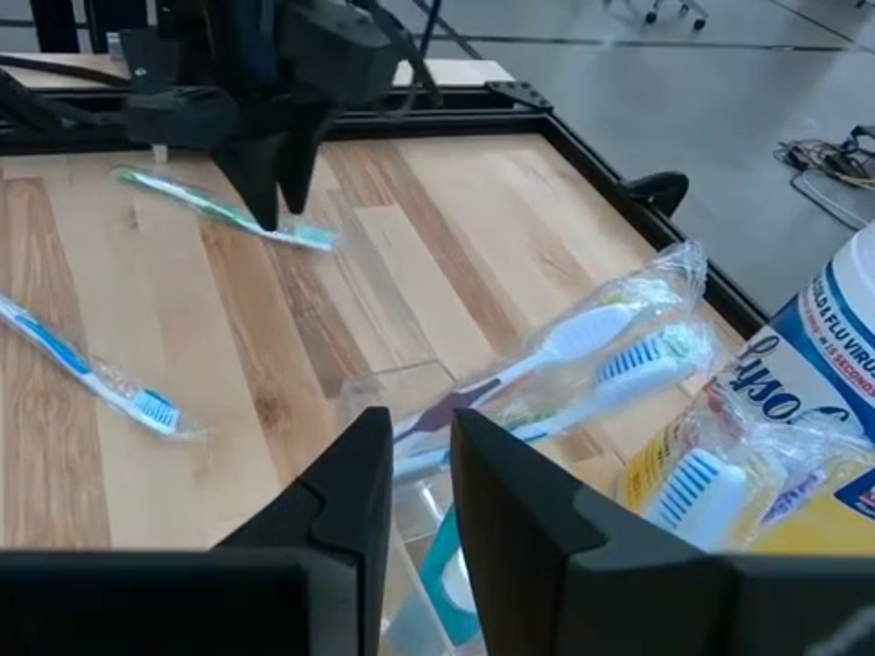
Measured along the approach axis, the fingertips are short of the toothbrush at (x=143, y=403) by 20.0cm.
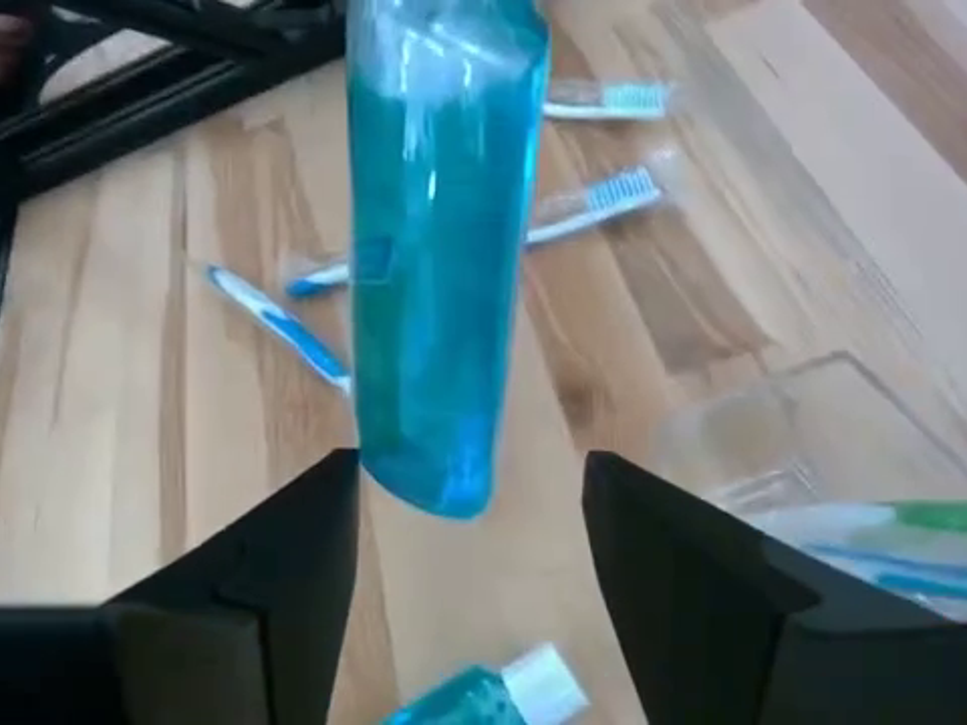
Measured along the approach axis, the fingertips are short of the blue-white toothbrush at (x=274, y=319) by 21.7cm.
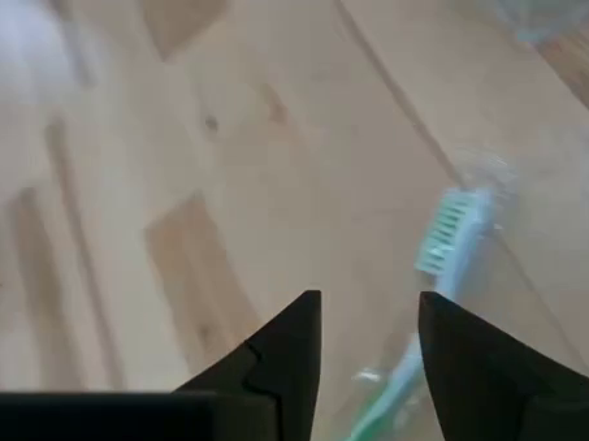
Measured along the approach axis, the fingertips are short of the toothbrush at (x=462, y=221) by 3.5cm.
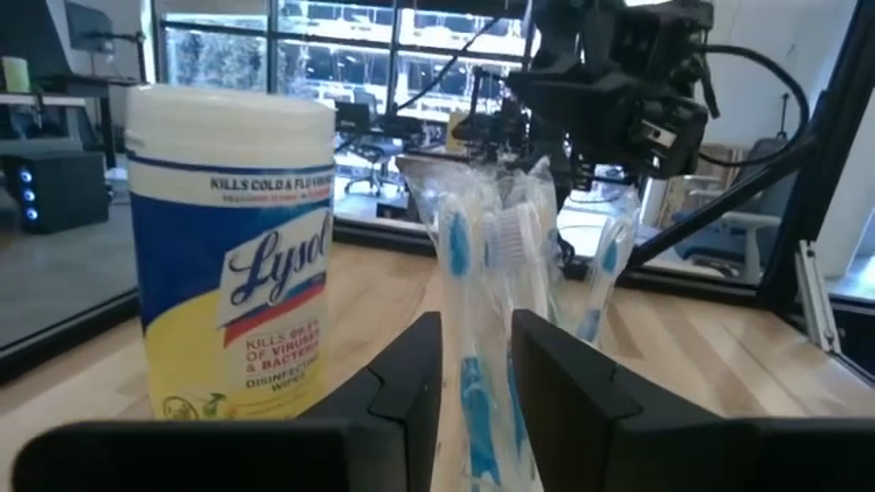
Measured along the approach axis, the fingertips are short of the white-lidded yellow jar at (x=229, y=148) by 11.4cm.
